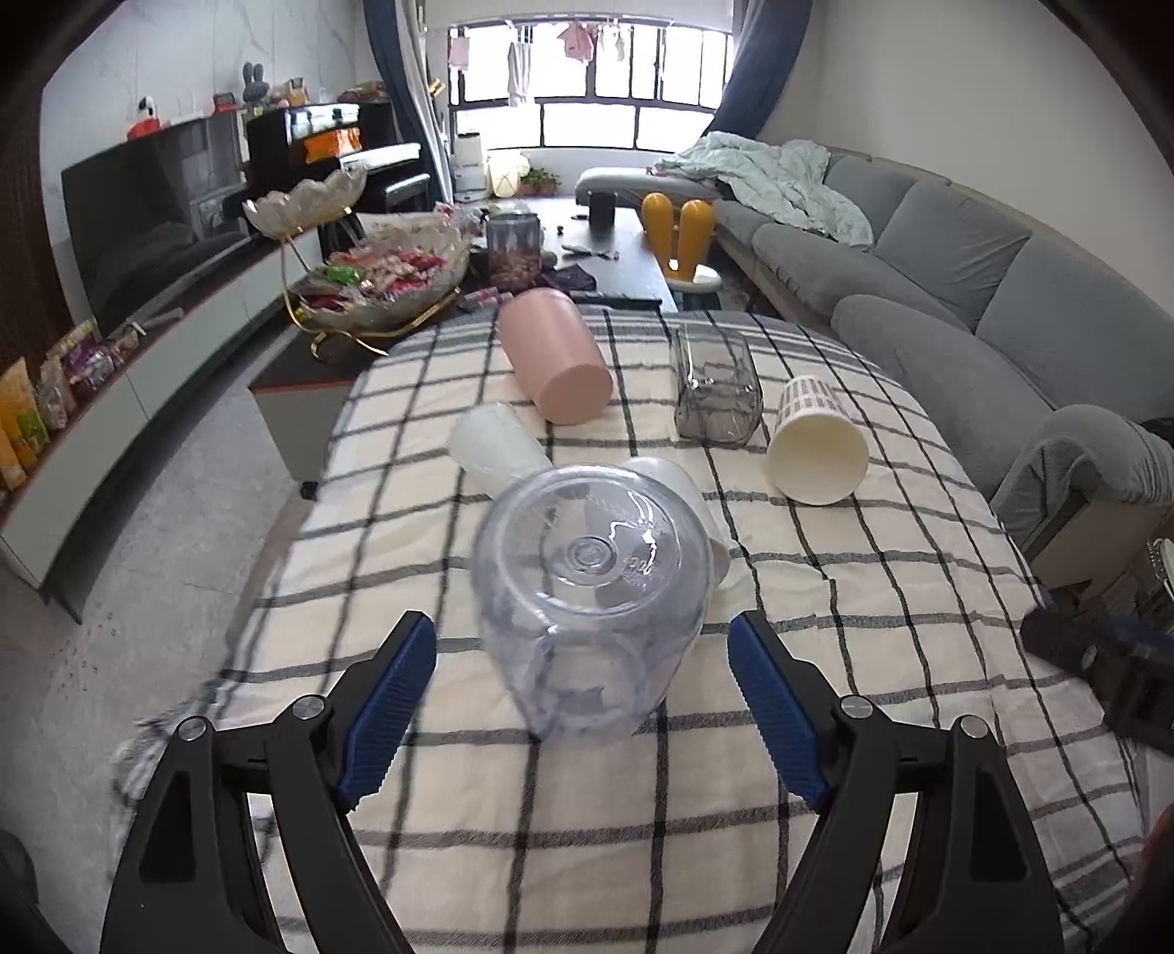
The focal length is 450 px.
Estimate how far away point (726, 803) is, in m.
0.164
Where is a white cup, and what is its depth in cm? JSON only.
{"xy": [817, 455], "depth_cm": 27.1}
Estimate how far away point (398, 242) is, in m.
0.664
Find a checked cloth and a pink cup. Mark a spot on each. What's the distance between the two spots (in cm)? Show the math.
Checked cloth: at (666, 839), depth ≈ 15.3 cm
Pink cup: at (548, 343), depth ≈ 31.7 cm
Gap in the image plane ≈ 27.0 cm
Depth gap = 31.7 - 15.3 = 16.4 cm
Straight-line distance = √(gap in the image plane² + depth gap²) = √(27.0² + 16.4²) = 31.6 cm
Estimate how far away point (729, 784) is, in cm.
17.1
